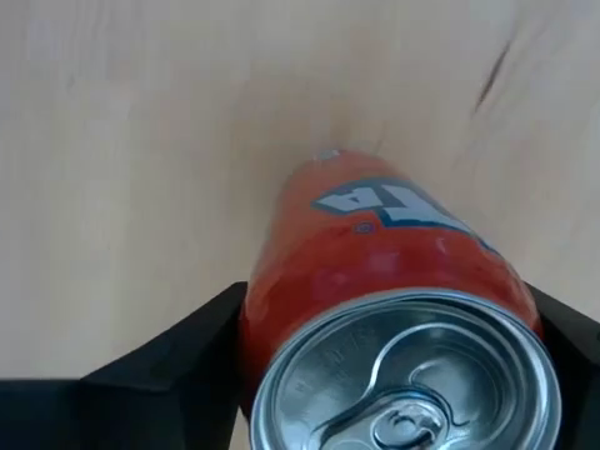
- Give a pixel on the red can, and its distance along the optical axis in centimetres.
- column 391, row 306, 6.7 centimetres
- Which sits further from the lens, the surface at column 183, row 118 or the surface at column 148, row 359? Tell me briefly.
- The surface at column 183, row 118 is deeper.
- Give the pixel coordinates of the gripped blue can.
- No gripped blue can in view, so I can't say.
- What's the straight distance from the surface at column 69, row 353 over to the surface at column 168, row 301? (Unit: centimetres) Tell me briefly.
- I'd say 6.7 centimetres.
